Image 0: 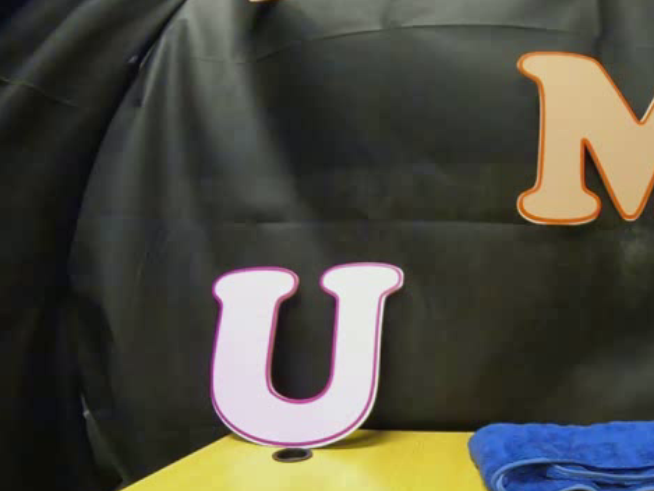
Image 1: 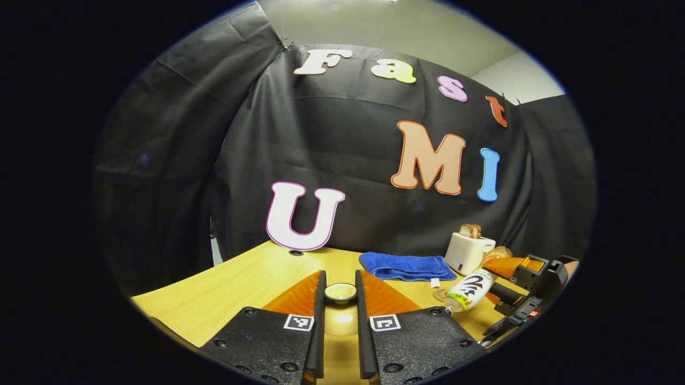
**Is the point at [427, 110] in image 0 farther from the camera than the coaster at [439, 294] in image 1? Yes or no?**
Yes

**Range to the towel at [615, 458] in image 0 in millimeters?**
320 millimeters

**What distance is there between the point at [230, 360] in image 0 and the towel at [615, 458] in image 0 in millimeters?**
528 millimeters

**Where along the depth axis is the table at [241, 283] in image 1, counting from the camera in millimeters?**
274 millimeters

